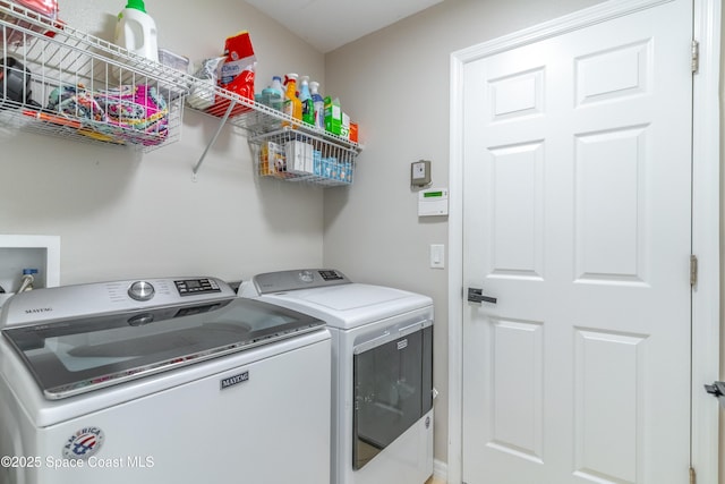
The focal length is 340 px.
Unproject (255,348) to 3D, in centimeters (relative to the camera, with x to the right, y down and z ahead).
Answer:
(-32, 31, 102)

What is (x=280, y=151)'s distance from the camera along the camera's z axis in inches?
73.0

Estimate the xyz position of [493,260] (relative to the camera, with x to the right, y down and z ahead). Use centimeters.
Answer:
(66, 9, 175)

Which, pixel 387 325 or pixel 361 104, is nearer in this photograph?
pixel 387 325

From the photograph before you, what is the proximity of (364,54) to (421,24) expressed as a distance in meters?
0.41

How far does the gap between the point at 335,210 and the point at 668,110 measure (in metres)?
1.72

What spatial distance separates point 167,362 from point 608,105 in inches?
73.5

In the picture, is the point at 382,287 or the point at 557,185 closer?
the point at 557,185

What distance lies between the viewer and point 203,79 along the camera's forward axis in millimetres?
1505

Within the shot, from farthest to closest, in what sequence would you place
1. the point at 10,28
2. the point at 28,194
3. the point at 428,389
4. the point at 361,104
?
the point at 361,104 → the point at 428,389 → the point at 28,194 → the point at 10,28

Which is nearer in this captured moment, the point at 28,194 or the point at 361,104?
the point at 28,194

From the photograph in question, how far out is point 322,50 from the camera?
7.82 ft

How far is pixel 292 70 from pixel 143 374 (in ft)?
6.39

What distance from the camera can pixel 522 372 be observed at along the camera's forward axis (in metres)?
1.66

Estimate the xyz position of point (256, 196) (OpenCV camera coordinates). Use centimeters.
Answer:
(-60, -26, 194)

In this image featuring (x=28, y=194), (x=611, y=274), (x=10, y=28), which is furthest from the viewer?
(x=611, y=274)

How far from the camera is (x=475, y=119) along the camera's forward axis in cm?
180

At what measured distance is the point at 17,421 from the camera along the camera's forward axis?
2.42 feet

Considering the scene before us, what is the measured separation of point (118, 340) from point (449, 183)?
157 centimetres

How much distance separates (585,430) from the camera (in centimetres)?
151

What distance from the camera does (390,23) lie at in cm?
208

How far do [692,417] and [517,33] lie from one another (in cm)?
178

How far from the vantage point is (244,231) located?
1875mm
